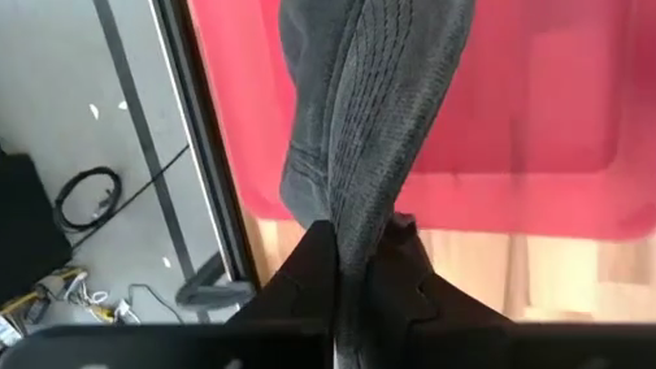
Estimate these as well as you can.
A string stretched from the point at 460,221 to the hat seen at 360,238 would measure 0.256 metres.
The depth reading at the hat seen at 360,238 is 0.090 metres.
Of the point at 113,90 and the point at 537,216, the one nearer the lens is the point at 537,216.
